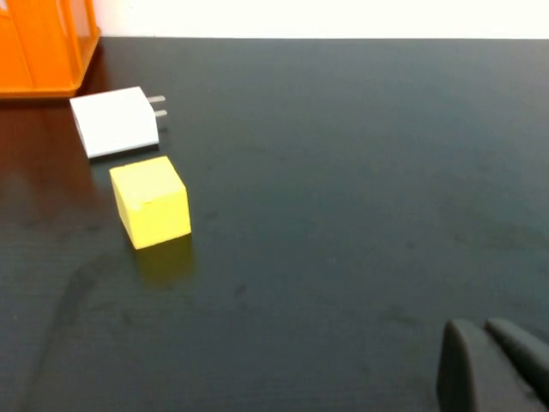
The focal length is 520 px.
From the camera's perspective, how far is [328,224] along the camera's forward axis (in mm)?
344

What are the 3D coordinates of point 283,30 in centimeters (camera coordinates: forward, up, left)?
(57.0, 20.4, -1.2)

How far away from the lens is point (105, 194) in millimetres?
355

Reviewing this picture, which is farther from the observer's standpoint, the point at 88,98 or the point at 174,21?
the point at 174,21

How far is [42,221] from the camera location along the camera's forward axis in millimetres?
332

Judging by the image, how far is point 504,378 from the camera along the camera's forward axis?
0.088 metres

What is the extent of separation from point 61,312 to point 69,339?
0.020 meters

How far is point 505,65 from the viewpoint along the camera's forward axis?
1.784 feet

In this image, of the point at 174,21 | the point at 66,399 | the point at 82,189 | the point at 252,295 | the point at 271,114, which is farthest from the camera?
the point at 174,21

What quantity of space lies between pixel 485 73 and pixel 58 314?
455mm

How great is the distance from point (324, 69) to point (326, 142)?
0.134 m

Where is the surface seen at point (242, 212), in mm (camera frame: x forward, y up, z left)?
(348, 3, 20)

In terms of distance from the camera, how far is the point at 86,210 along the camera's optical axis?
34.1cm

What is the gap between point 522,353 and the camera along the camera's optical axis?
9.8cm

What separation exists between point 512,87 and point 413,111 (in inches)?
4.71

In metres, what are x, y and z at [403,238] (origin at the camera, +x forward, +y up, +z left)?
(0.337, -0.014, -0.085)

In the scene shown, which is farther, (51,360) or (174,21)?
(174,21)

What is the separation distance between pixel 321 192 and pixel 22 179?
0.681 feet

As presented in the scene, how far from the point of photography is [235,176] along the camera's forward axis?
378mm

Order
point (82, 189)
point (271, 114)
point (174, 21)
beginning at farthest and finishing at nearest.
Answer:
point (174, 21)
point (271, 114)
point (82, 189)

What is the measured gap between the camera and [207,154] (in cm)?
39.6

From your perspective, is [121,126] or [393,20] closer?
[121,126]

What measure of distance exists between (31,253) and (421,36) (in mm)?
479
